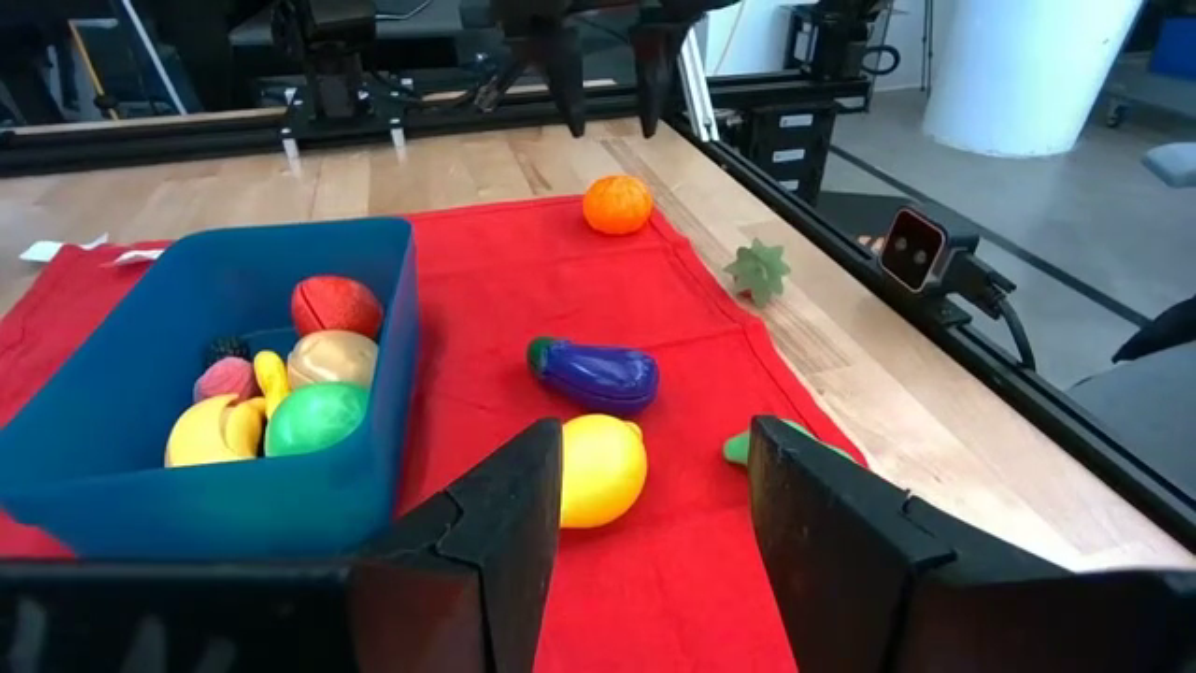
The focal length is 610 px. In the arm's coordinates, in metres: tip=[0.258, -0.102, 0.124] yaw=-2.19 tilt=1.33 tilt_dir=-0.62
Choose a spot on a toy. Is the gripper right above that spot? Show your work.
Toy: pixel (604, 457)
Going straight down, the gripper lands: below the image
Gap right in the image ≈ -0.010 m
Gap up in the image ≈ 0.092 m
Image right, in the arm's axes = (cos(yaw), sin(yaw)) = (cos(-2.19), sin(-2.19)) = (-0.580, -0.814)
Image up, in the arm's axes = (-sin(yaw), cos(yaw)) = (0.814, -0.580)
Move = gap right · image right + gap up · image up = -0.010 · (-0.580, -0.814) + 0.092 · (0.814, -0.580) = (0.081, -0.045) m
Target = tip + move = (0.258, -0.102) + (0.081, -0.045) = (0.339, -0.147) m
Distance to move = √(0.081² + (-0.045)²) = 0.093 m
Lined up (within 0.02 m)? 0.093 ≥ 0.02, so no
